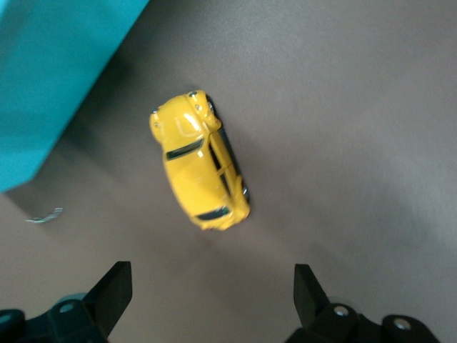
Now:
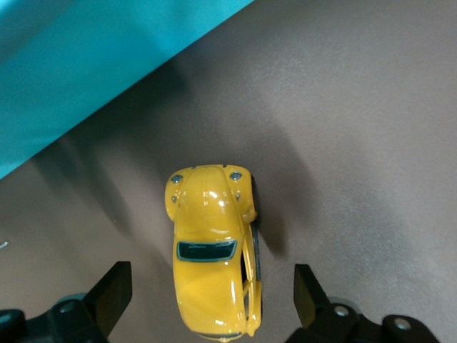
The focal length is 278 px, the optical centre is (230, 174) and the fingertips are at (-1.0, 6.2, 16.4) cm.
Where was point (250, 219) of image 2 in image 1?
[215, 124]
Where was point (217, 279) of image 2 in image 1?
[195, 164]
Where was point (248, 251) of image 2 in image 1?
[218, 145]
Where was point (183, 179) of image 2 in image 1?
[159, 109]
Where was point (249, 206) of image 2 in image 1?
[209, 113]
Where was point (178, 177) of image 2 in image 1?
[155, 109]
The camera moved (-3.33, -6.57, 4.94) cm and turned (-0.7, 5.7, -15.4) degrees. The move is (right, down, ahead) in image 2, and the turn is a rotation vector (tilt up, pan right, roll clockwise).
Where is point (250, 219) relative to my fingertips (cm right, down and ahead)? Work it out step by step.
In image 1: (215, 124)
Lens distortion: small
Without the rotation = (215, 124) rotated by (0.7, -5.7, 15.4) degrees = (202, 114)
Disparity in y = 114 − 219 = -105 px
Pixels from centre = 114 − 174 = -60 px
Depth = (focal length × move down − pixels from centre × move ahead) ÷ disparity = (278 × (-6.57) − (-60) × 4.94) ÷ (-105) = (-1826.46 − (-296.4)) ÷ (-105) = -1530.06 ÷ (-105) = 14.6 cm
Right of the camera = (x − centre x) × depth ÷ focal length = (250 − 230) × 14.6 ÷ 278 = 1.1 cm
Down from the camera = (y − centre y) × depth ÷ focal length = (219 − 174) × 14.6 ÷ 278 = 2.4 cm
Offset = (right, down, depth) − fingertips = (1.1, 2.4, 14.6) − (-1.0, 6.2, 16.4) = (2.1, -3.8, -1.8) cm
Between the fingers? no
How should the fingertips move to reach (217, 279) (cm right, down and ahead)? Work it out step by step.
In image 1: (195, 164)
Lens distortion: small
Without the rotation = (195, 164) rotated by (0.7, -5.7, 15.4) degrees = (171, 148)
Disparity in y = 148 − 279 = -131 px
Pixels from centre = 148 − 174 = -26 px
Depth = (focal length × move down − pixels from centre × move ahead) ÷ disparity = (278 × (-6.57) − (-26) × 4.94) ÷ (-131) = (-1826.46 − (-128.44)) ÷ (-131) = -1698.02 ÷ (-131) = 13.0 cm
Right of the camera = (x − centre x) × depth ÷ focal length = (217 − 230) × 13.0 ÷ 278 = -0.6 cm
Down from the camera = (y − centre y) × depth ÷ focal length = (279 − 174) × 13.0 ÷ 278 = 4.9 cm
Offset = (right, down, depth) − fingertips = (-0.6, 4.9, 13.0) − (-1.0, 6.2, 16.4) = (0.4, -1.3, -3.4) cm
Between the fingers? maybe
